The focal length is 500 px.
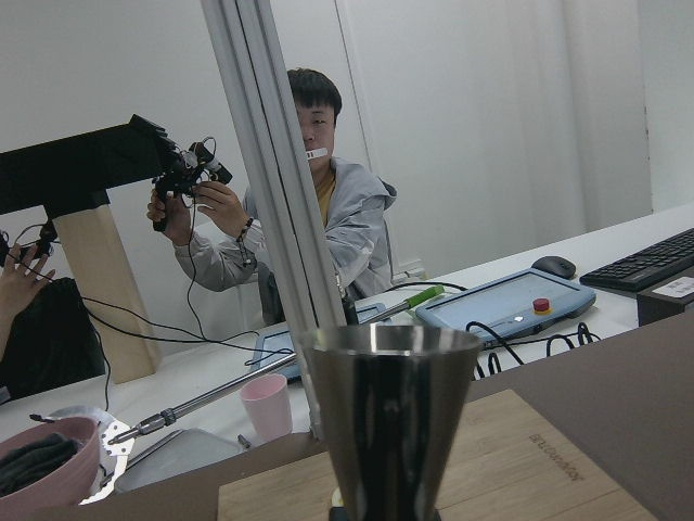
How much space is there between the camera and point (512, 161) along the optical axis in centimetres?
262.4

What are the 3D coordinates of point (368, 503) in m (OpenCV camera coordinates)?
(0.005, 0.059, 0.123)

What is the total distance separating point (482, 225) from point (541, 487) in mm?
2349

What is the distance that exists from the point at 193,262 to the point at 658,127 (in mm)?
1833

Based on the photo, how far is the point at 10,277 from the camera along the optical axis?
1138 millimetres

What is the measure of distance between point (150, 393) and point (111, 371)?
0.149 meters

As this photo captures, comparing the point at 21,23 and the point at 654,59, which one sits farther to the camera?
the point at 21,23

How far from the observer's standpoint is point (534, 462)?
1.466 ft

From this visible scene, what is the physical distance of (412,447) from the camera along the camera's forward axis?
0.384 ft

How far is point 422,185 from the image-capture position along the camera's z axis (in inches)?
100.80

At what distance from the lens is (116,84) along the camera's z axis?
2179mm

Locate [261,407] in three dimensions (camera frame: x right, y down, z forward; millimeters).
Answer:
(-129, 217, 759)

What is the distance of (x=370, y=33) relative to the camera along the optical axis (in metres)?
2.351

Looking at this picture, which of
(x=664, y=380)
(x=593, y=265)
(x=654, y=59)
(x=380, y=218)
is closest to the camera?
(x=664, y=380)

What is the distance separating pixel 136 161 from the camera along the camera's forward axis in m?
1.048

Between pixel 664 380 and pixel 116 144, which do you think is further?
pixel 116 144

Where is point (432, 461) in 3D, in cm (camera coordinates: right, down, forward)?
(2.0, 4.7, 12.0)

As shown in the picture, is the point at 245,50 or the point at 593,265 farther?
the point at 593,265

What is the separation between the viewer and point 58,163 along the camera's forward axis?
40.11 inches

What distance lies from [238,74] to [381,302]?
31.06 inches

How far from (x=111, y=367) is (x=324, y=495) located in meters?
0.824

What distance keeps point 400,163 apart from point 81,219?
1.723 m

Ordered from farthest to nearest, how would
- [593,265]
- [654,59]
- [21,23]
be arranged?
[21,23]
[654,59]
[593,265]
